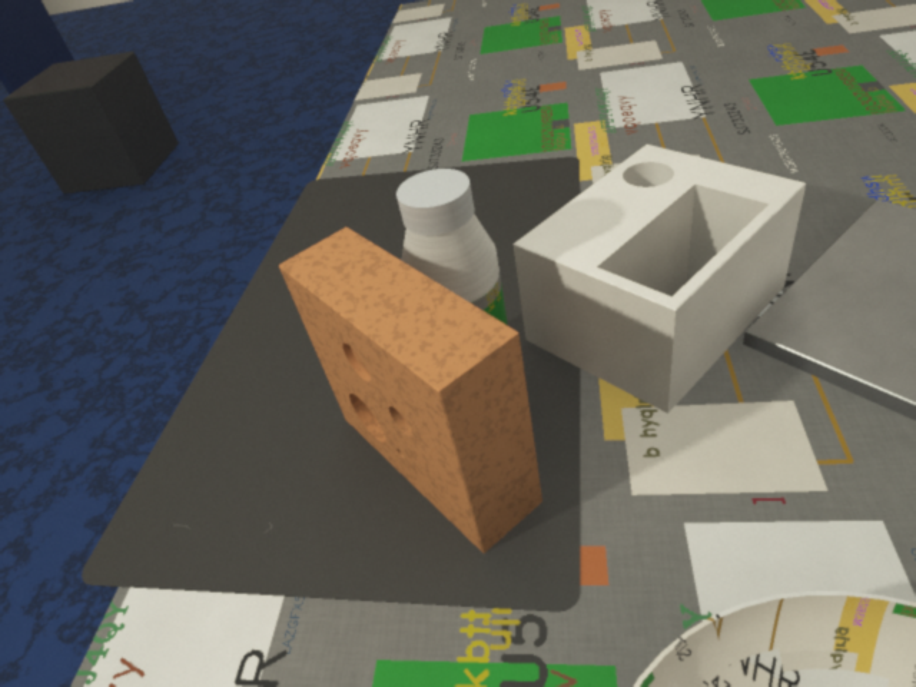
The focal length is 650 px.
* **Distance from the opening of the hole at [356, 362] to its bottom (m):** 0.003
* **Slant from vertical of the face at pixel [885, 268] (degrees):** 90
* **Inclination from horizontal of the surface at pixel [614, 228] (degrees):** 0
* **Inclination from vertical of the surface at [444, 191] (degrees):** 90
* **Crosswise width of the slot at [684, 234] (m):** 0.038
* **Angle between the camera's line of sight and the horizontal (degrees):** 42
